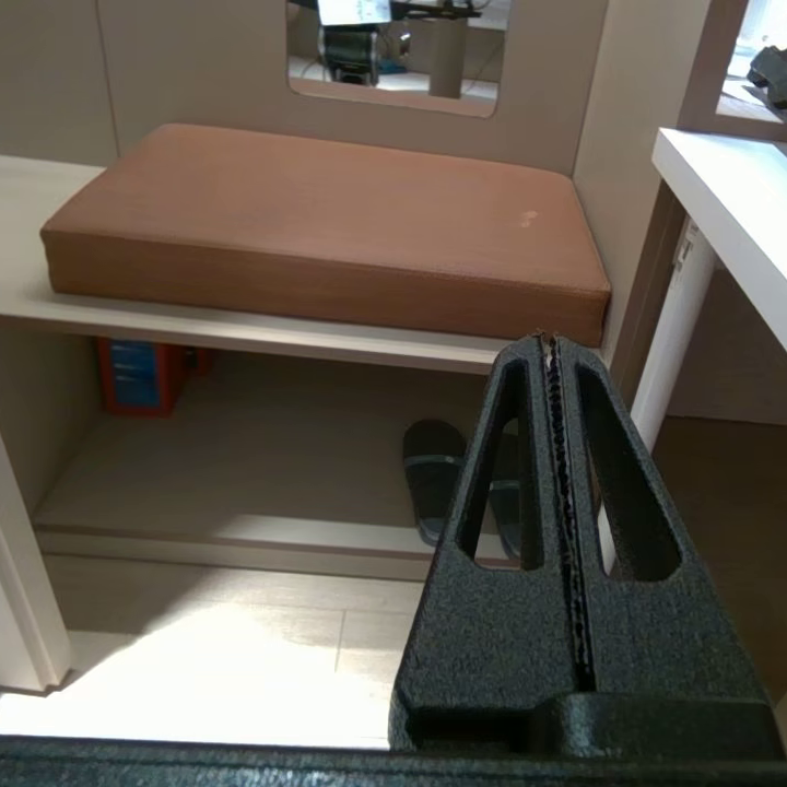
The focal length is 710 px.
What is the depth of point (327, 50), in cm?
111.1
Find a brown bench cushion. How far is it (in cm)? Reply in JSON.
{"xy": [238, 220], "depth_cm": 85.1}
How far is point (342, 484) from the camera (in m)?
1.113
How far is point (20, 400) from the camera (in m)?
0.949
